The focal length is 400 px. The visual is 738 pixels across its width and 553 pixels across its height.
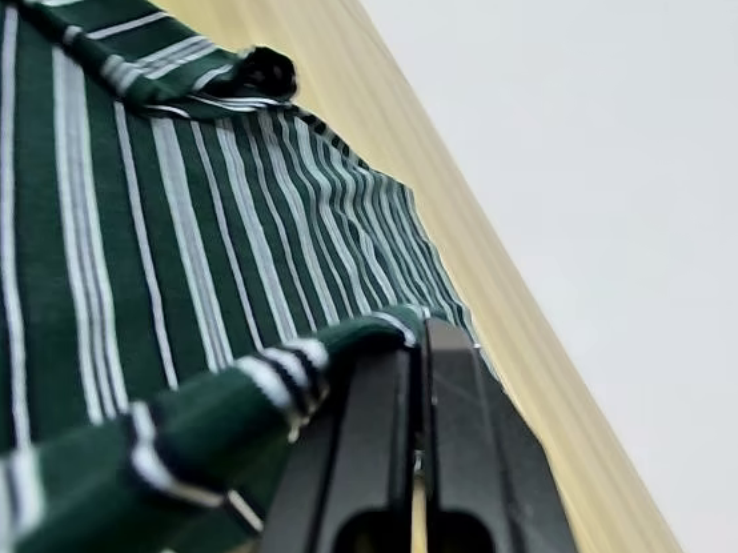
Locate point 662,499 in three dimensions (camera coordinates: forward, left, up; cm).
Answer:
(54.4, -41.7, -31.6)

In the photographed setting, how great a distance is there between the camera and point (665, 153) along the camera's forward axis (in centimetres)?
58.6

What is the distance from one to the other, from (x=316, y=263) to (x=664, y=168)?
583 millimetres

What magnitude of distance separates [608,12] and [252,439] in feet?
2.68

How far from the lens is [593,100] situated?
2.111 ft

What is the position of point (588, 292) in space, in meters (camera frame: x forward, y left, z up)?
(0.625, -0.343, -0.025)

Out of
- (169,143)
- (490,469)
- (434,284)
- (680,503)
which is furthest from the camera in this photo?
(680,503)

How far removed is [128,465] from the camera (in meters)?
0.07

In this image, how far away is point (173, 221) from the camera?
194 mm

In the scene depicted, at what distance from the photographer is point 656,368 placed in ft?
1.85

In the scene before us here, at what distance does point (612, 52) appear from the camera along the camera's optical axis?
63.4 centimetres

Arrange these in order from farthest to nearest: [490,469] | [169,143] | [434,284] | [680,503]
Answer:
[680,503]
[434,284]
[169,143]
[490,469]

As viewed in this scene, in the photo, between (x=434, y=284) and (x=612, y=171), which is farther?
(x=612, y=171)

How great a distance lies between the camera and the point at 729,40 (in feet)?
1.81

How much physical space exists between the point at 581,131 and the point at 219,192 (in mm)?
623

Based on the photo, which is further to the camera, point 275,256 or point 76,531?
point 275,256

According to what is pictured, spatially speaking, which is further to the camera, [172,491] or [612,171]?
[612,171]

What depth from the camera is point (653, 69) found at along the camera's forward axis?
602 millimetres

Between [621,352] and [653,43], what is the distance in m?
0.46

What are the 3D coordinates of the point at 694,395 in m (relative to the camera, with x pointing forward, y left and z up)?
(0.537, -0.450, -0.164)

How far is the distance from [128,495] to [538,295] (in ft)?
2.21

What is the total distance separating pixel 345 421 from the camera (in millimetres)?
62

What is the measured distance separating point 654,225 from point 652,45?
267 mm
